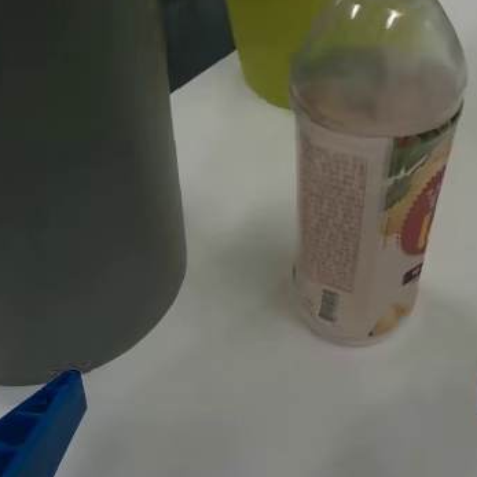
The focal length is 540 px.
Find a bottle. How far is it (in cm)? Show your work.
Location: (377, 98)
Edges: (294, 109), (461, 109)
Size in pixels = 461 - 294 = 167 px
Real size ≈ 6.1 cm
Depth = focal length · real size / size in pixels = 540 · 6.1 / 167 = 19.7 cm
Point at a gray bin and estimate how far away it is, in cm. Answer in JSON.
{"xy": [69, 198], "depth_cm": 21.0}
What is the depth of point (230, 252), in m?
0.346
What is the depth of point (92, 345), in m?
0.280
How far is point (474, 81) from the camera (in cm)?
46.6
